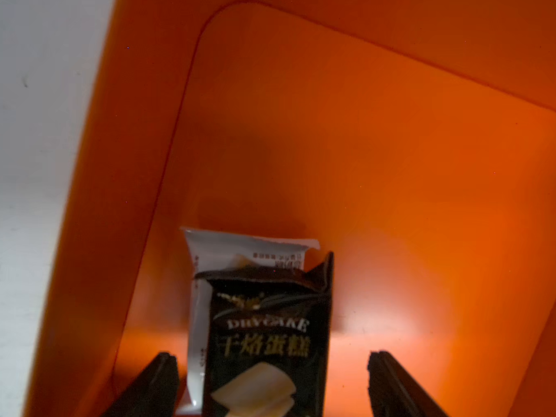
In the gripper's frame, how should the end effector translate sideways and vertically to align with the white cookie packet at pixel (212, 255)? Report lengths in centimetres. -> Left: 2.4 centimetres and up: 2.4 centimetres.
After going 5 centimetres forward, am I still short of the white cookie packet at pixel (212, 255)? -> Nope.
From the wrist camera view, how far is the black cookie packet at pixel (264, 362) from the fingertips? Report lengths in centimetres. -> Roughly 0.4 centimetres.
